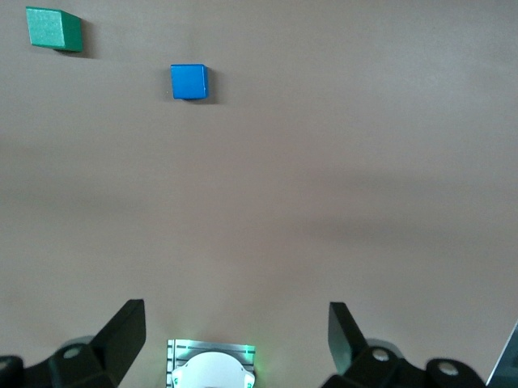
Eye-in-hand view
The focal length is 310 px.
Scanning the photo from left to right, which object comes up first: the green cube located at 54,29 or the blue cube located at 190,82?
The green cube
Going by the picture, should the green cube located at 54,29 be shifted left or right to make it more off-centre?
Left
